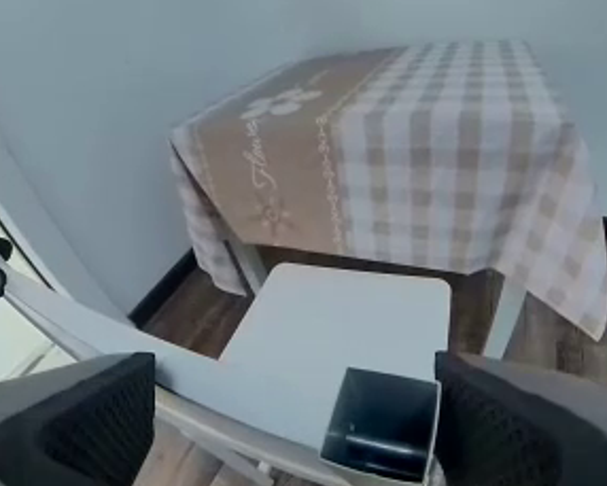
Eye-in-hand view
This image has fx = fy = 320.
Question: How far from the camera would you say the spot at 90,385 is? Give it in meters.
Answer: Approx. 0.073 m

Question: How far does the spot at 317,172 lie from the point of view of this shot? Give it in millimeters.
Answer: Approx. 569 mm

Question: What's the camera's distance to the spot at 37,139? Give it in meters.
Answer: Approx. 0.776 m

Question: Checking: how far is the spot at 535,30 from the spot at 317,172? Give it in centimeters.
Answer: Approx. 81.9 cm

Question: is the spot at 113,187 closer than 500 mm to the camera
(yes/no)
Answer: No

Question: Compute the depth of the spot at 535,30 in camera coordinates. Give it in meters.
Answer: Approx. 0.696 m

